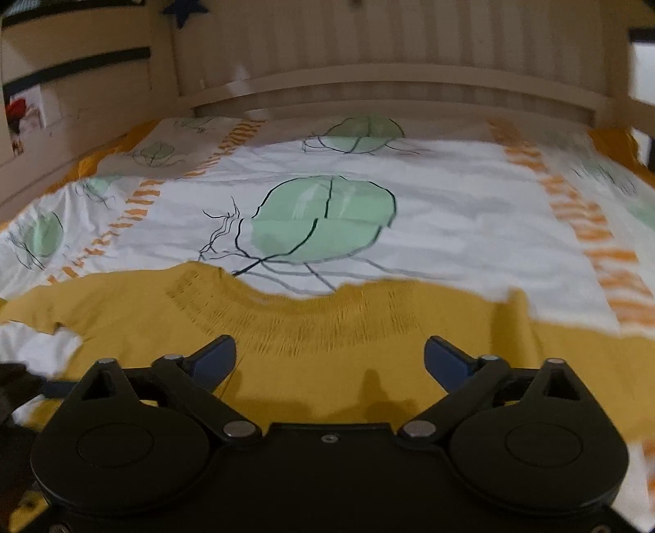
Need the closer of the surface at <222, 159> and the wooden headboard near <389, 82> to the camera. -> The surface at <222, 159>
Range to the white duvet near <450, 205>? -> 0.41 m
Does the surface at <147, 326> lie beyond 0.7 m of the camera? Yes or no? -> No
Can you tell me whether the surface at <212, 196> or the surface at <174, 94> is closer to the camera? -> The surface at <212, 196>
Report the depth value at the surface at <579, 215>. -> 0.35 m
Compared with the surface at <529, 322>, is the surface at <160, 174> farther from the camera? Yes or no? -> Yes
